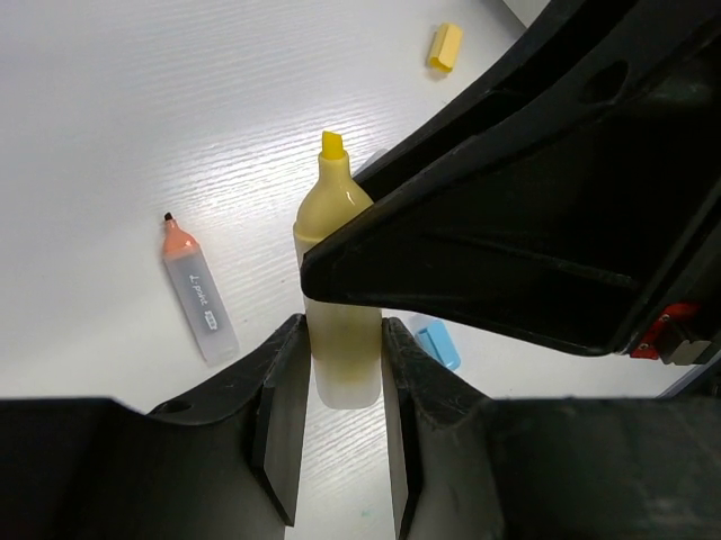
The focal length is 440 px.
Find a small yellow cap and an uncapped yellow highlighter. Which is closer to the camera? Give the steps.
Small yellow cap: pixel (444, 46), depth ~ 37.3 cm
Uncapped yellow highlighter: pixel (329, 203), depth ~ 10.6 cm
Depths: 10.6 < 37.3
Closer: uncapped yellow highlighter
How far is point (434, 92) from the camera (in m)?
0.382
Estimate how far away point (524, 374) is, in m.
0.388
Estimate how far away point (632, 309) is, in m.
0.095
